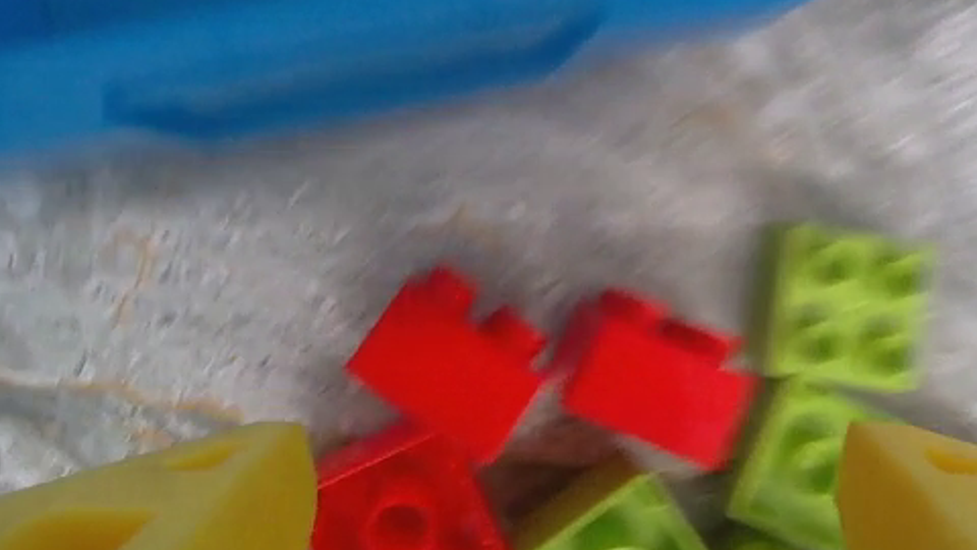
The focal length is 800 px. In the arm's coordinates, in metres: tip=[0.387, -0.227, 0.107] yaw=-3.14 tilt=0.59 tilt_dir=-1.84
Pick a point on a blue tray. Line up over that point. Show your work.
Blue tray: at (414, 23)
Going straight down, the gripper lands at: (522, 393)
Error right in the image ≈ -0.021 m
Error up in the image ≈ 0.059 m
Image right, in the arm's axes = (cos(yaw), sin(yaw)) = (cos(-3.14), sin(-3.14)) = (-1.000, -0.002)
Image up, in the arm's axes = (-sin(yaw), cos(yaw)) = (0.002, -1.000)
Move = error right × image right + error up × image up = -0.021 × (-1.000, -0.002) + 0.059 × (0.002, -1.000) = (0.021, -0.059) m
Target = tip + move = (0.387, -0.227) + (0.021, -0.059) = (0.408, -0.286) m
Distance to move = √(0.021² + (-0.059)²) = 0.063 m
Lined up to begin with (within 0.02 m)? 0.063 ≥ 0.02, so no
